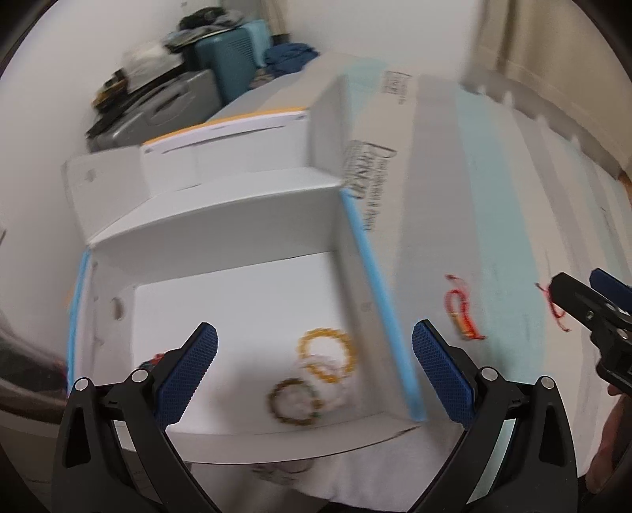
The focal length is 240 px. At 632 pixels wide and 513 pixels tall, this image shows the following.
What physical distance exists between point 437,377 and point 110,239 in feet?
1.12

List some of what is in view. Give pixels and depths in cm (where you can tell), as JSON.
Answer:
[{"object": "white cardboard box", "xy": [245, 221], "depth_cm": 26.2}, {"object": "yellow bead bracelet", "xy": [328, 355]}, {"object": "pale bead bracelet", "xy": [339, 397]}, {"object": "dark olive bead bracelet", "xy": [294, 403]}]

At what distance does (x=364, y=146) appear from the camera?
497 millimetres

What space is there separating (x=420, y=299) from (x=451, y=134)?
0.54m

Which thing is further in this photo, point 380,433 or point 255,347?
point 255,347

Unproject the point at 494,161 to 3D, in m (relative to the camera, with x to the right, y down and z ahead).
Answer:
(0.492, -0.266, 0.489)

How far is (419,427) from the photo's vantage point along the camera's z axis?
0.22 metres

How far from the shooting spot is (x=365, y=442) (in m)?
0.13

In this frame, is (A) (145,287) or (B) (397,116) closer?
(A) (145,287)

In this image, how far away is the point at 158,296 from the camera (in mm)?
309

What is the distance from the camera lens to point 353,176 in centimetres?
43.5

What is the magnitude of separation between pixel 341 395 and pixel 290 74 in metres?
1.06

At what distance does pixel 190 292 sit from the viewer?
31.4 centimetres

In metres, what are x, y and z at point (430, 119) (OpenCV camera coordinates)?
(0.353, -0.423, 0.586)

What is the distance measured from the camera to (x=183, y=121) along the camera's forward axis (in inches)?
23.62

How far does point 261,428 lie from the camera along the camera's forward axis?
0.737 ft

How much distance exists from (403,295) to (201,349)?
27.2 centimetres

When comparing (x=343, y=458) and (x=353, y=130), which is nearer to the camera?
(x=343, y=458)
